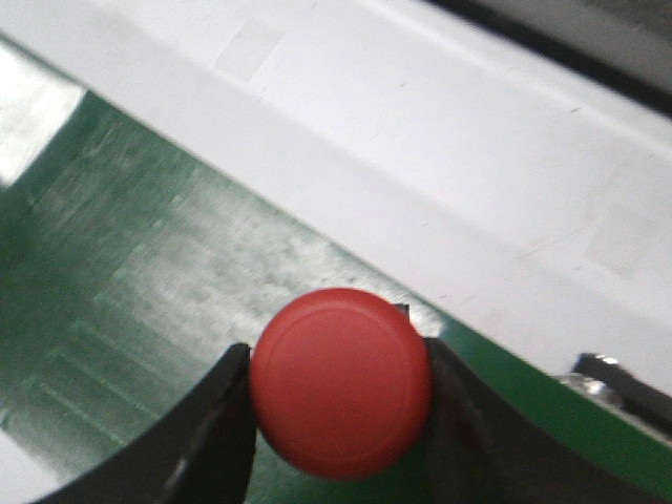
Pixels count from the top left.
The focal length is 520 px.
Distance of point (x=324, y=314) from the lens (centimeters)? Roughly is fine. 11
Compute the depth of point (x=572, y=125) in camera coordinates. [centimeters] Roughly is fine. 34
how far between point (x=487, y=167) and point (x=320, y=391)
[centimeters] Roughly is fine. 26
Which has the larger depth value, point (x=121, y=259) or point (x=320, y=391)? point (x=121, y=259)
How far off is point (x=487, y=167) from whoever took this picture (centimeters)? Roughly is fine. 33
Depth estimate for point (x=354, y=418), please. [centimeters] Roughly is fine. 10
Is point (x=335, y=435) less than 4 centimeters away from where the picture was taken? no
